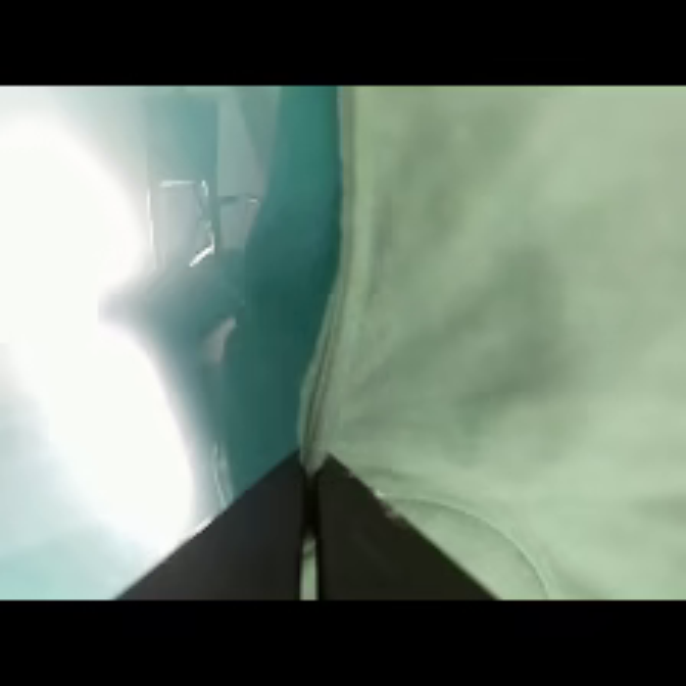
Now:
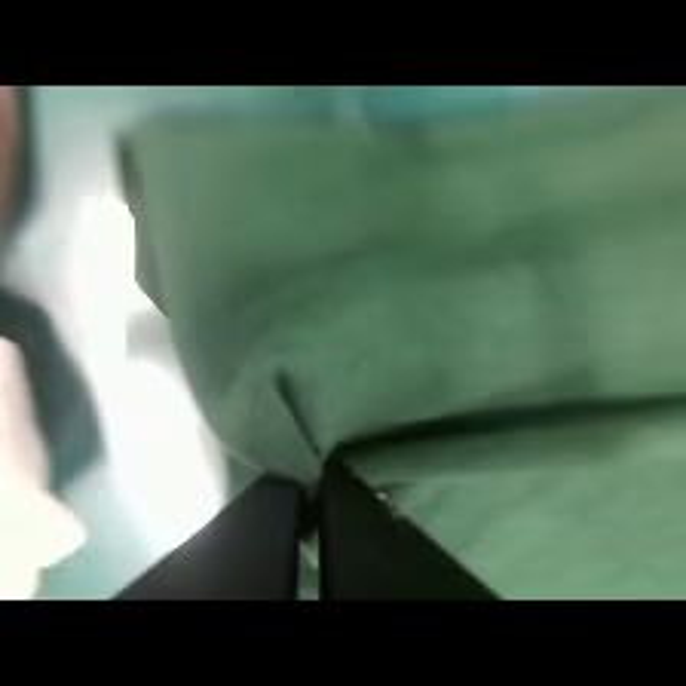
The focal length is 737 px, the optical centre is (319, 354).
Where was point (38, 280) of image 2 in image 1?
out of view
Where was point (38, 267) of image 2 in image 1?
out of view
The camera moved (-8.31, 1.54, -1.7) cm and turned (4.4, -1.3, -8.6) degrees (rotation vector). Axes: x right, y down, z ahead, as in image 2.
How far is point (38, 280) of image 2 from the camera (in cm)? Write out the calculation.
Same point in image 1: out of view, so can't triangulate
Estimated depth: about 22.5 cm
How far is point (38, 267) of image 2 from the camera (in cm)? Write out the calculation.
Same point in image 1: out of view, so can't triangulate
Estimated depth: about 22.4 cm
